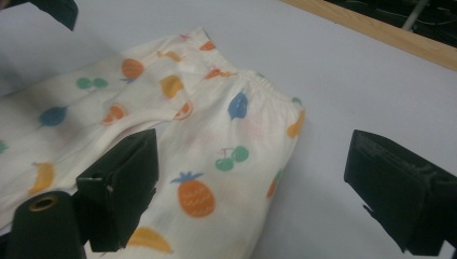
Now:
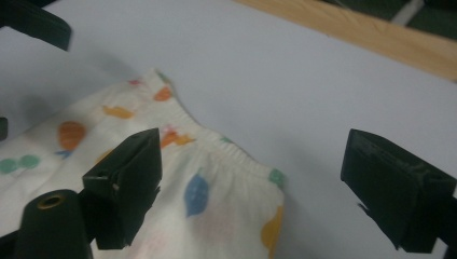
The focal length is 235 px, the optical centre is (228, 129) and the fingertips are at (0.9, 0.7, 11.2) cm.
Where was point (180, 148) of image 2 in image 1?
[225, 78]
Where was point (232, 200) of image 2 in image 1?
[264, 114]
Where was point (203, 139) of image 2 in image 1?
[243, 73]
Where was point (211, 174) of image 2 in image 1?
[250, 94]
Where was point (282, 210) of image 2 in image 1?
[302, 120]
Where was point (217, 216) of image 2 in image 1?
[252, 124]
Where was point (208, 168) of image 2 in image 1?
[248, 90]
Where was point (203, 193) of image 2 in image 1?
[243, 106]
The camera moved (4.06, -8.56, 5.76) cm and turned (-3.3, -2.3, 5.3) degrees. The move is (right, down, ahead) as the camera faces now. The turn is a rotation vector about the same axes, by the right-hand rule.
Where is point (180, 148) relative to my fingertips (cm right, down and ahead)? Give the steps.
In image 1: (225, 78)
Lens distortion: small
With the camera's turn undone = (225, 78) rotated by (3.3, 2.3, -5.3) degrees = (229, 64)
Disparity in y = 64 - 148 = -84 px
Pixels from centre = 64 - 129 = -65 px
Depth = (focal length * move down - pixels from centre * move ahead) / disparity = (235 * (-8.56) - (-65) * 5.76) / (-84) = (-2011.6 - (-374.4)) / (-84) = -1637.2 / (-84) = 19.5 cm
Right of the camera = (x - centre x) * depth / focal length = (180 - 228) * 19.5 / 235 = -4.0 cm
Down from the camera = (y - centre y) * depth / focal length = (148 - 129) * 19.5 / 235 = 1.6 cm
From the fingertips = (right, down, depth) - fingertips = (-4.0, 1.6, 19.5) - (0.9, 0.7, 11.2) = (-4.9, 0.9, 8.3) cm
Is that point where the fingertips would close? no
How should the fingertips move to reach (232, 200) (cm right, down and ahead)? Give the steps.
In image 1: (264, 114)
Lens distortion: small
With the camera's turn undone = (264, 114) rotated by (3.3, 2.3, -5.3) degrees = (272, 96)
Disparity in y = 96 - 200 = -104 px
Pixels from centre = 96 - 129 = -33 px
Depth = (focal length * move down - pixels from centre * move ahead) / disparity = (235 * (-8.56) - (-33) * 5.76) / (-104) = (-2011.6 - (-190.08)) / (-104) = -1821.52 / (-104) = 17.5 cm
Right of the camera = (x - centre x) * depth / focal length = (232 - 228) * 17.5 / 235 = 0.3 cm
Down from the camera = (y - centre y) * depth / focal length = (200 - 129) * 17.5 / 235 = 5.3 cm
From the fingertips = (right, down, depth) - fingertips = (0.3, 5.3, 17.5) - (0.9, 0.7, 11.2) = (-0.6, 4.6, 6.3) cm
Is that point where the fingertips would close? no
